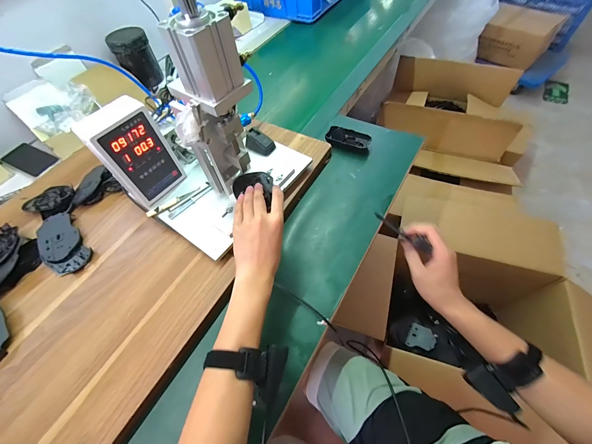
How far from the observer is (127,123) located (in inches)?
18.09

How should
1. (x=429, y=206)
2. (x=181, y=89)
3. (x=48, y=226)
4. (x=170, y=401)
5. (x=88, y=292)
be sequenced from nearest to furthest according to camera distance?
(x=181, y=89) < (x=170, y=401) < (x=88, y=292) < (x=48, y=226) < (x=429, y=206)

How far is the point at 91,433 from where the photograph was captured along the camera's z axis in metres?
0.389

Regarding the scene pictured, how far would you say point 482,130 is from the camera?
3.236 ft

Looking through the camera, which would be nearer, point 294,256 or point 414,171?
point 294,256

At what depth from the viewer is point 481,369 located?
0.402 meters

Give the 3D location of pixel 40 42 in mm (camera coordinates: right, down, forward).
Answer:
(-688, -484, 736)

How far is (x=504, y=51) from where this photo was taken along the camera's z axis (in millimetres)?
1773

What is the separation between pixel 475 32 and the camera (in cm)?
151.9

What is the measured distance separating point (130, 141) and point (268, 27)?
91.1 centimetres

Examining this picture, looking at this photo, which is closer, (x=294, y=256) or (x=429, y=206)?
(x=294, y=256)

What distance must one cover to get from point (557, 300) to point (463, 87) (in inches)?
36.31

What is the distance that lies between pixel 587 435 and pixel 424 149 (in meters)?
0.959

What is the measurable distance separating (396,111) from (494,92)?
0.464m

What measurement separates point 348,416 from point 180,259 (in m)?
0.429

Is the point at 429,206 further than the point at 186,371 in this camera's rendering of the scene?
Yes

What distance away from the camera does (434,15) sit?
1.474 metres

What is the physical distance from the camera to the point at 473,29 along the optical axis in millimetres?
1507

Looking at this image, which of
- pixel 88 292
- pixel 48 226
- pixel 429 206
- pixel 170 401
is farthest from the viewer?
pixel 429 206

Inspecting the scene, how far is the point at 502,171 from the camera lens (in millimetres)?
1025

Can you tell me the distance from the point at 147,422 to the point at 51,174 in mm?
645

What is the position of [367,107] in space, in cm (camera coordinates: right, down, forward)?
(41.2, -65.9, 156.6)

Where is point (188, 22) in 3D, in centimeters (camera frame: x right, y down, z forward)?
(-11.8, -22.0, 30.0)
